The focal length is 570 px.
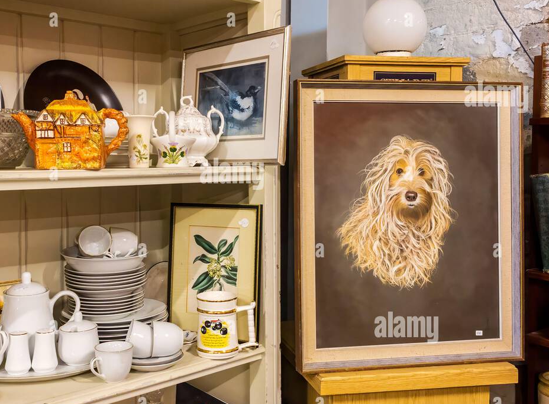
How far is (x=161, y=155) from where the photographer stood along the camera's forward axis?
1.35m

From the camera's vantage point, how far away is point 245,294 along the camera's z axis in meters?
1.47

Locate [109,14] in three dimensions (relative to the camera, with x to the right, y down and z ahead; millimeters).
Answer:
(-462, -525, 1565)

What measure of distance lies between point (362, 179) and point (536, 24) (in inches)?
35.9

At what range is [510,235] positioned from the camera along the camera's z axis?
1.56m

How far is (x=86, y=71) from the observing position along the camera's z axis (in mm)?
1511

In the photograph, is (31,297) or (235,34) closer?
(31,297)

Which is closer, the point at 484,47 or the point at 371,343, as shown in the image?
the point at 371,343

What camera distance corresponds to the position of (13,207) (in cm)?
142

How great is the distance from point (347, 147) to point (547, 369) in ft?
3.36

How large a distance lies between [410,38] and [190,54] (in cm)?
62

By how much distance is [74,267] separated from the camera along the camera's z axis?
137cm

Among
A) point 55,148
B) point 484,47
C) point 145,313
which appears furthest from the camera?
point 484,47

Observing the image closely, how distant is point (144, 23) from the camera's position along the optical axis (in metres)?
1.66

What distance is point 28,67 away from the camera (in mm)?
1425

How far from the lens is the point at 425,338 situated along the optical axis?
58.8 inches

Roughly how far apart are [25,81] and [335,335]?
3.34 feet

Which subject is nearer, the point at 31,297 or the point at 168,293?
the point at 31,297

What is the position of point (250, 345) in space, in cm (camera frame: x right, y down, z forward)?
(-6, 36, 144)

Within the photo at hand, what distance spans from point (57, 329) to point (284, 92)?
0.80 m

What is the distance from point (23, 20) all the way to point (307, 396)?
1249mm

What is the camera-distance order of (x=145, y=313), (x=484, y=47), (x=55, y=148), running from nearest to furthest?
(x=55, y=148)
(x=145, y=313)
(x=484, y=47)

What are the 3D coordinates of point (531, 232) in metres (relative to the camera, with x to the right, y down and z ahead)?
(0.79, 0.09, 1.82)
